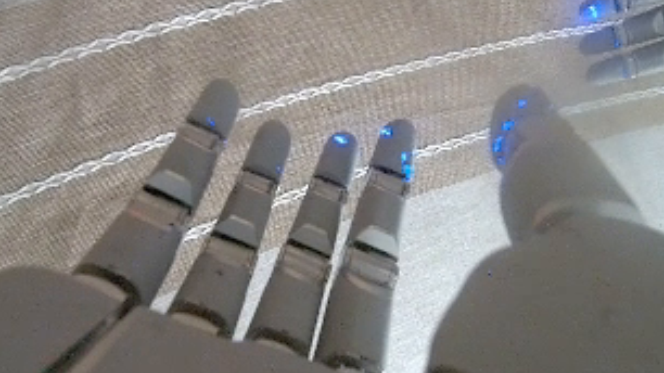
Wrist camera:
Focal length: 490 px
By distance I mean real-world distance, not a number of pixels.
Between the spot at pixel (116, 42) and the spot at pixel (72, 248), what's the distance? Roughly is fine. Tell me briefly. approx 208 mm
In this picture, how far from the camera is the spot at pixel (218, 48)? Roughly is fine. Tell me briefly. The camera is 548 mm from the spot at pixel (218, 48).
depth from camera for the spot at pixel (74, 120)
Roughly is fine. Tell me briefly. 504 mm.
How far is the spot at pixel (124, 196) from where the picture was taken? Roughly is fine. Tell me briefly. About 526 mm.
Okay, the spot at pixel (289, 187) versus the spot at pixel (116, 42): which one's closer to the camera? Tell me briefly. Closer: the spot at pixel (116, 42)
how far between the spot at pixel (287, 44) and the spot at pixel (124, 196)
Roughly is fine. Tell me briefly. Roughly 244 mm.
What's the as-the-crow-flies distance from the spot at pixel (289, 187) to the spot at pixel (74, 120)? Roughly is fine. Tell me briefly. Somewhere around 242 mm.
